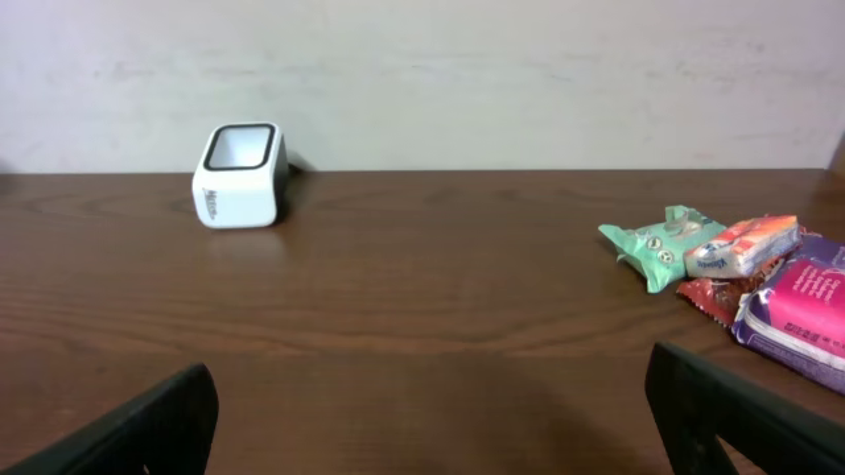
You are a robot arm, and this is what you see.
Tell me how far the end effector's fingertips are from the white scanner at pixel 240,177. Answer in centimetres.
About 40.7 centimetres

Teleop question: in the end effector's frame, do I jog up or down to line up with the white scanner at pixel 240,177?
Down

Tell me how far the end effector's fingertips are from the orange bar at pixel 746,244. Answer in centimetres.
About 35.2 centimetres

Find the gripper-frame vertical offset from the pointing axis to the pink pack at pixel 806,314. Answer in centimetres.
Down: 9.4 centimetres

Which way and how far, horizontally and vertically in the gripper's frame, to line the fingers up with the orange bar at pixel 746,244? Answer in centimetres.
Right: 25.6 centimetres and down: 7.3 centimetres

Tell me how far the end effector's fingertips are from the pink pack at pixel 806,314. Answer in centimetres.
About 31.9 centimetres

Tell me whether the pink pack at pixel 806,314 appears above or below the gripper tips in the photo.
Above

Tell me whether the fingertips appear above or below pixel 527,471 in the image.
Above

